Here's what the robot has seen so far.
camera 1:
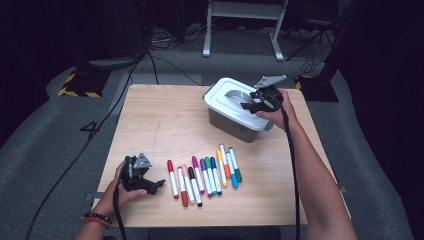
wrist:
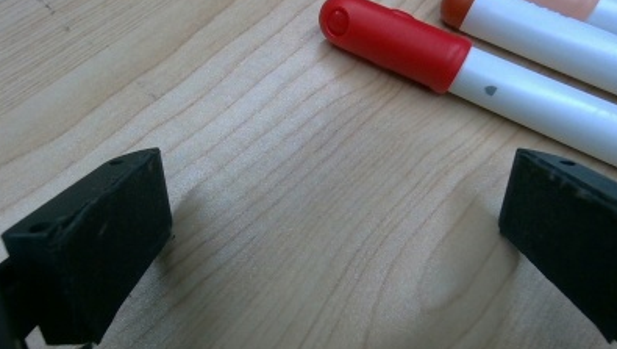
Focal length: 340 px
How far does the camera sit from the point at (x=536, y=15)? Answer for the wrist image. Around 10.6 cm.
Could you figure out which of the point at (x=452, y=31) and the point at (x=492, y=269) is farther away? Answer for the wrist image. My answer is the point at (x=452, y=31).
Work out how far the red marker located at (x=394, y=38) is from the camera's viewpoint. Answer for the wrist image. I'd estimate 10.1 cm.
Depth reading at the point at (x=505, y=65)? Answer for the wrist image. About 9.9 cm.
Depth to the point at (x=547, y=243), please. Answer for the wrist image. The point at (x=547, y=243) sits about 7.1 cm away.
